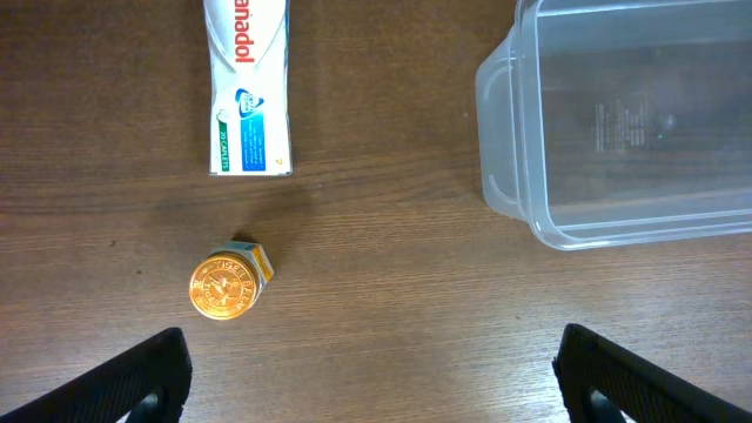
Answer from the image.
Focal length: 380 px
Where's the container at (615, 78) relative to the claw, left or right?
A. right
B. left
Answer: A
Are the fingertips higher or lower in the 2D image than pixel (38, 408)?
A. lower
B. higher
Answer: B
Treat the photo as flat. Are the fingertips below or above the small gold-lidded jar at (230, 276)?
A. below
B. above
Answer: A
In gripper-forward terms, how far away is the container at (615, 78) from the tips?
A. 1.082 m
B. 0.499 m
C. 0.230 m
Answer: C
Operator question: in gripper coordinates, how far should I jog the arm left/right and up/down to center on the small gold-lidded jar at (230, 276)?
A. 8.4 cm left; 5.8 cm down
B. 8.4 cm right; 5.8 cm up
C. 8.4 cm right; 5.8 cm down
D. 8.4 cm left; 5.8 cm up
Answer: A
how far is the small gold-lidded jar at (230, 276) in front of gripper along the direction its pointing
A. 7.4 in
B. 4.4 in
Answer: B
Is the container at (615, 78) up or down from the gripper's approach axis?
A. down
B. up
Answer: B
